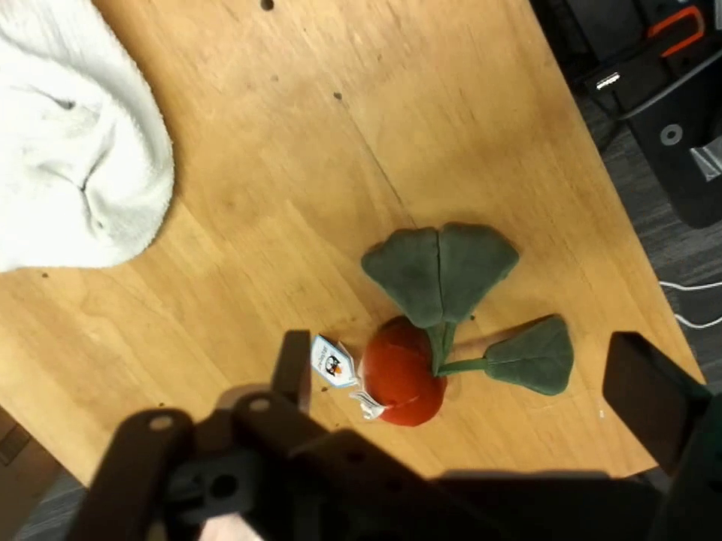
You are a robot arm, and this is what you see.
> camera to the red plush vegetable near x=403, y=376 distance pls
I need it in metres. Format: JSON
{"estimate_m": 0.412}
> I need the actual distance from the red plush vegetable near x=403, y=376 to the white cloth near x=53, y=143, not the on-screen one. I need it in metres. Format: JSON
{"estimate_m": 0.306}
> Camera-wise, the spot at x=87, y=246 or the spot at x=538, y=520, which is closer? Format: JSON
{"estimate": "spot at x=538, y=520"}
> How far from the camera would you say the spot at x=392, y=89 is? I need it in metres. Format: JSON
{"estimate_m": 0.396}
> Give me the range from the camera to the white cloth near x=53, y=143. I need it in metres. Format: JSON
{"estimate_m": 0.397}
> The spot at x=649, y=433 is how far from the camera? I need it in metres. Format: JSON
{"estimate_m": 0.137}
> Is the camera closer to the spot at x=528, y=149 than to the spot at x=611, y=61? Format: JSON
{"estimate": true}
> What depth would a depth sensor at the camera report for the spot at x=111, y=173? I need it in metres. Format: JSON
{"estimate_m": 0.392}
